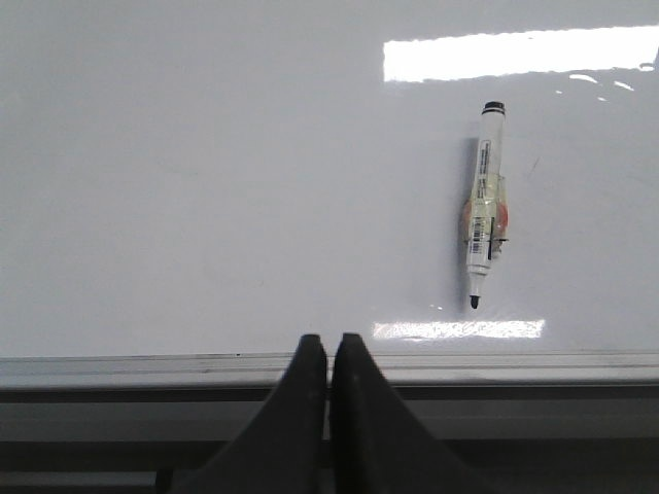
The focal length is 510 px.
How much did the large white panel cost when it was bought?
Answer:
The photo can't show what the panel cost.
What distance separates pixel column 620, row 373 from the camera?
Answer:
I'd say 32.2 centimeters.
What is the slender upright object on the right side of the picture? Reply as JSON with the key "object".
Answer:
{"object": "marker"}
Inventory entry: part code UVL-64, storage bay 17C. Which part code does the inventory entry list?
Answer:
The entry lists part code UVL-64.
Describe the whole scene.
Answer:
A marker with a white body and black ends is held upright against a smooth white board, with something round and reddish behind it. Bright light reflects off the board, and a pale rail runs along its lower edge. Dark gripper fingers reach up from the bottom of the picture.
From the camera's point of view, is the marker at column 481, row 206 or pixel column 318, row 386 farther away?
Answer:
The marker at column 481, row 206 is farther.
